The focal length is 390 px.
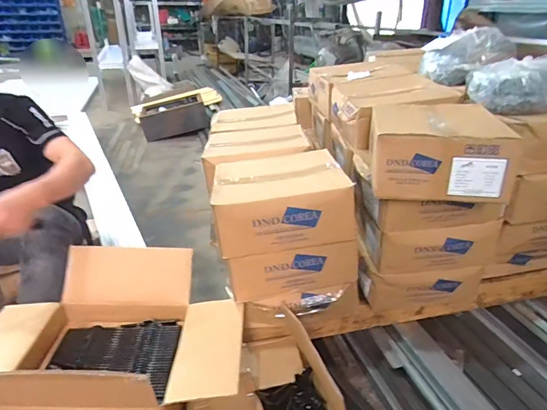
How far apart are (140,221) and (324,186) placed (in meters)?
1.322

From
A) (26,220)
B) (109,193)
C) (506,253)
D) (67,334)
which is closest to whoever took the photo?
(26,220)

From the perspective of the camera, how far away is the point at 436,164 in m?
0.774

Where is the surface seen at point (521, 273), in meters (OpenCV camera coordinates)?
(0.736, 0.205, 1.139)

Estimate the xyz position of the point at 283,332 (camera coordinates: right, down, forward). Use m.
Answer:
(0.027, 0.331, 1.015)

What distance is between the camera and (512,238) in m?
1.011

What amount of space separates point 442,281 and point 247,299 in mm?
507

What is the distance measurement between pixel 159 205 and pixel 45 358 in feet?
4.088

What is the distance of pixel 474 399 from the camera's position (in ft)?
2.986

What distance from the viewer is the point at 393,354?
105.7 cm

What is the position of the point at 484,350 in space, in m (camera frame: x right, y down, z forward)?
(0.584, 0.401, 1.062)

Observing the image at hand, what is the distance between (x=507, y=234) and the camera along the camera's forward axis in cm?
99.9

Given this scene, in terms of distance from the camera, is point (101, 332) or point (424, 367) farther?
point (424, 367)

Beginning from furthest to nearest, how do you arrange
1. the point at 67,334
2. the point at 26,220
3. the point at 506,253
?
the point at 506,253 > the point at 67,334 > the point at 26,220

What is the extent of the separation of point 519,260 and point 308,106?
3.019 ft

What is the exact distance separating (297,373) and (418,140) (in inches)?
23.26

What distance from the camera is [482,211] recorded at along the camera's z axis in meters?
0.916

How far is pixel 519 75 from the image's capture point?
98.3 centimetres

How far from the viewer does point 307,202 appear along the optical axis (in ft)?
2.703

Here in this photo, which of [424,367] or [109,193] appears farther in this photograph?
[109,193]

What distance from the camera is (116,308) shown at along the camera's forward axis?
0.976 meters

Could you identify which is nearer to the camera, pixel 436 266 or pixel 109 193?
pixel 436 266

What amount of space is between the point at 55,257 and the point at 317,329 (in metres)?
0.708
